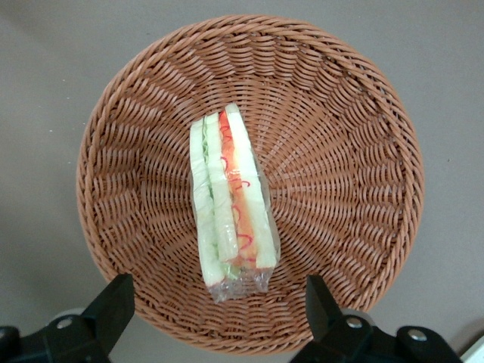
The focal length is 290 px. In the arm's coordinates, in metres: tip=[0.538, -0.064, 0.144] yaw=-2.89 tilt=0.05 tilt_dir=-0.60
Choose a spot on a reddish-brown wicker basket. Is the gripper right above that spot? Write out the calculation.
Reddish-brown wicker basket: pixel (331, 131)
Spot straight below the gripper: (225, 266)
Gap right in the image ~ 0.091 m
Gap up in the image ~ 0.086 m
Image right, in the arm's axes = (cos(yaw), sin(yaw)) = (cos(-2.89), sin(-2.89)) = (-0.969, -0.249)
Image up, in the arm's axes = (-sin(yaw), cos(yaw)) = (0.249, -0.969)
Move = gap right * image right + gap up * image up = 0.091 * (-0.969, -0.249) + 0.086 * (0.249, -0.969) = (-0.067, -0.106) m
Target = tip + move = (0.538, -0.064) + (-0.067, -0.106) = (0.471, -0.170) m
Distance to move = sqrt((-0.067)**2 + (-0.106)**2) = 0.125 m
Lined up (within 0.02 m)? 0.125 >= 0.02, so no
